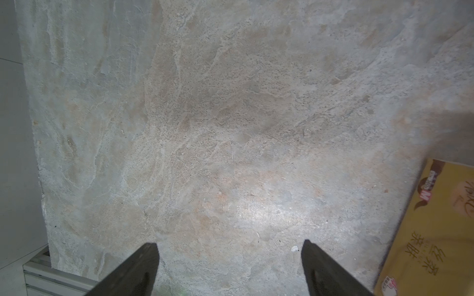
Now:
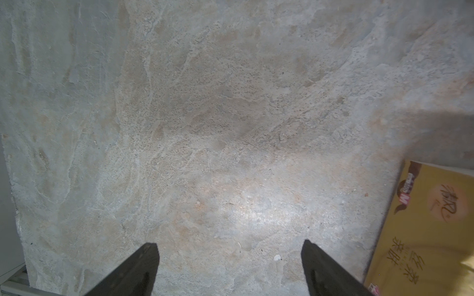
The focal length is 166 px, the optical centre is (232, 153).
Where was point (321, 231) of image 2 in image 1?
[339, 224]
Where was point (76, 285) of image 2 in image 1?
[96, 267]
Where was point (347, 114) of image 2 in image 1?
[372, 112]
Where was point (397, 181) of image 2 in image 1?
[418, 178]
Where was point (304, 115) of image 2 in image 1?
[329, 112]
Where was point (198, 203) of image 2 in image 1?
[220, 193]
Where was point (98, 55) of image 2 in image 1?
[130, 48]
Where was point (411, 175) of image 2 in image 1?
[433, 173]
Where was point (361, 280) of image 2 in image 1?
[375, 273]
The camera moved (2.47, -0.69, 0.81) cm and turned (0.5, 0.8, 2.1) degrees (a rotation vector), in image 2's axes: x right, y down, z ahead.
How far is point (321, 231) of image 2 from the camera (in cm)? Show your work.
Match in image 1: (339, 224)
Lens distortion: small
Without the rotation = (339, 224) rotated by (-0.5, -0.8, -2.1) degrees = (339, 221)
Shift in x = 339 − 321 = 18 px
Pixels from centre = 339 − 232 = 107 px
Depth = (focal length × move right − pixels from centre × move ahead) / shift = (166 × 2.47 − 107 × 0.81) / 18 = (410.02 − 86.67) / 18 = 323.35 / 18 = 18.0 cm
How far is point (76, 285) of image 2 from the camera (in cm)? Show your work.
Match in image 1: (96, 267)
Lens distortion: small, but non-square pixels can throw off triangulation
Depth by eye ≈ 26.1 cm
